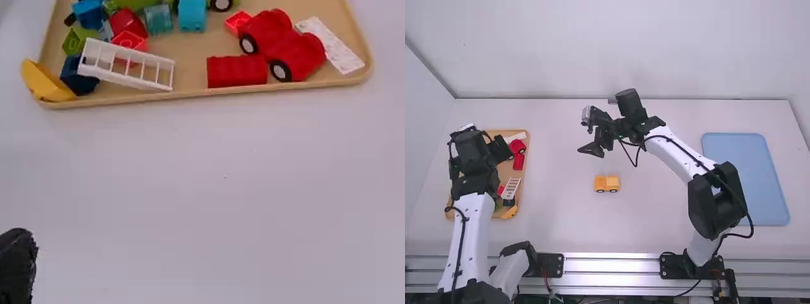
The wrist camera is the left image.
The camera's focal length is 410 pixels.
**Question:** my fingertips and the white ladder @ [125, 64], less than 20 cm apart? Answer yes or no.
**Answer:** No

